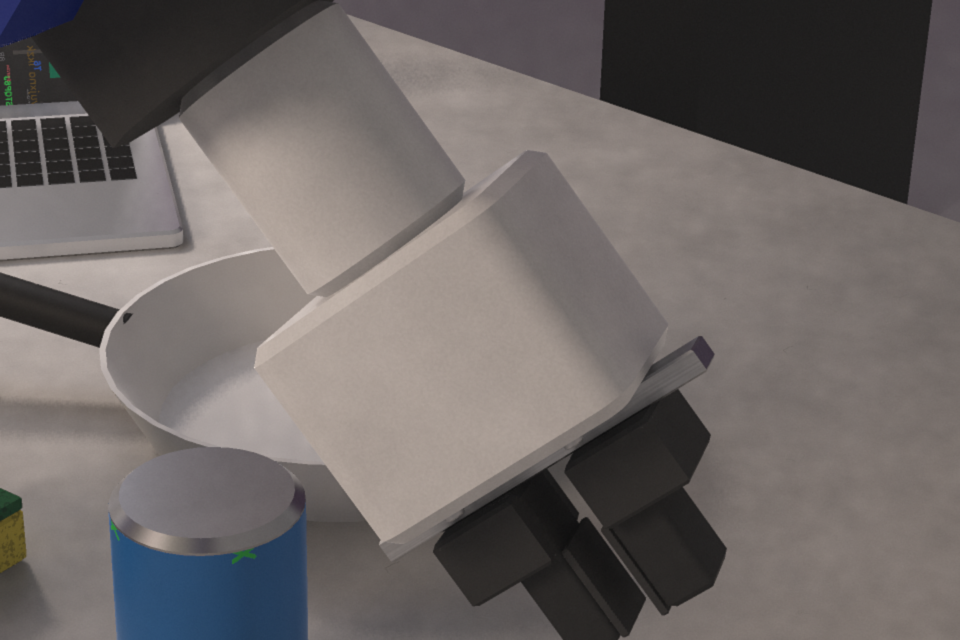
How long would a straight line from the surface at 162,172 to the surface at 353,230 be?
0.88 m

Estimate the real-world distance between the surface at 728,429 and the surface at 919,119.
2.23 m

Which is nearer to us in this shot, the surface at 353,230 or the surface at 73,182?
The surface at 353,230

What's the z-distance of the surface at 81,189 from the camera?
1.30 m

closer one? the surface at 162,172 / the surface at 919,119
The surface at 162,172

